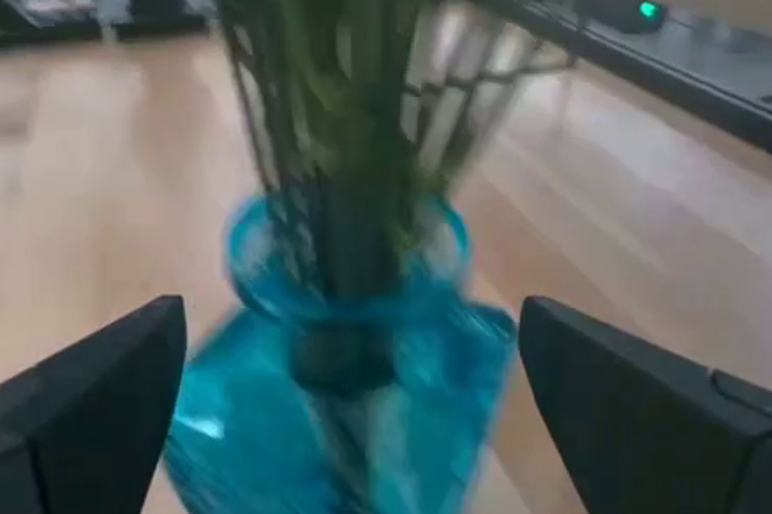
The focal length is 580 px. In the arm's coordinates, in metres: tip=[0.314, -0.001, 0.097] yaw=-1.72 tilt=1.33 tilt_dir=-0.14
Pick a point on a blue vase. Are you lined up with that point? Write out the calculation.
Blue vase: pixel (305, 469)
Where the gripper would land if it went straight down: (364, 327)
Offset right in the image ≈ -0.012 m
Offset up in the image ≈ -0.008 m
Image right, in the arm's axes = (cos(yaw), sin(yaw)) = (cos(-1.72), sin(-1.72)) = (-0.149, -0.989)
Image up, in the arm's axes = (-sin(yaw), cos(yaw)) = (0.989, -0.149)
Move = offset right * image right + offset up * image up = -0.012 * (-0.149, -0.989) + (-0.008) * (0.989, -0.149) = (-0.006, 0.013) m
Goal = tip + move = (0.314, -0.001) + (-0.006, 0.013) = (0.308, 0.012) m
Distance to move = sqrt((-0.006)^2 + 0.013^2) = 0.014 m
Lined up (within 0.02 m)? 0.014 < 0.02, so yes
